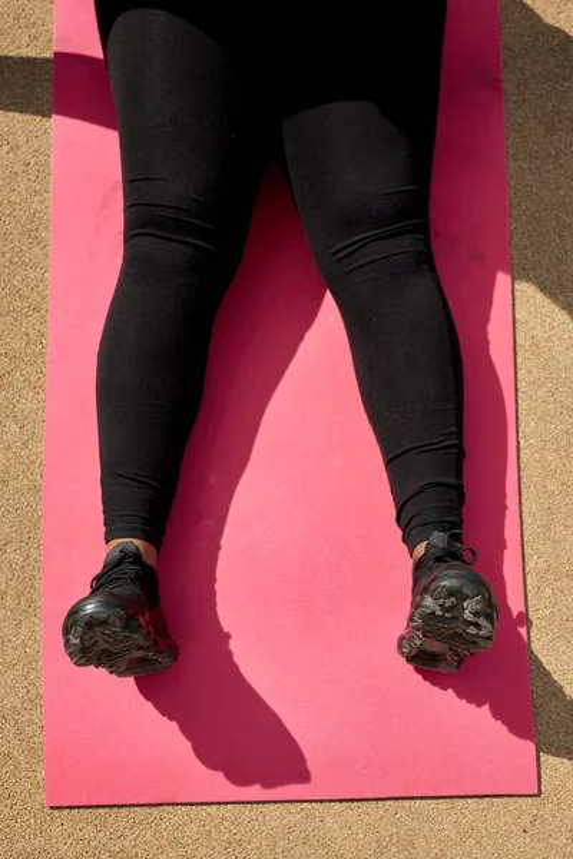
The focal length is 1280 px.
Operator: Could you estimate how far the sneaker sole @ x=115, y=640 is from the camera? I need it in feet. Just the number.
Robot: 4.9
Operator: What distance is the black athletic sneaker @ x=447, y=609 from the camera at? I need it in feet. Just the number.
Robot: 4.8
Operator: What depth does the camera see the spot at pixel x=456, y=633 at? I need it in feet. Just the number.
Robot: 4.8
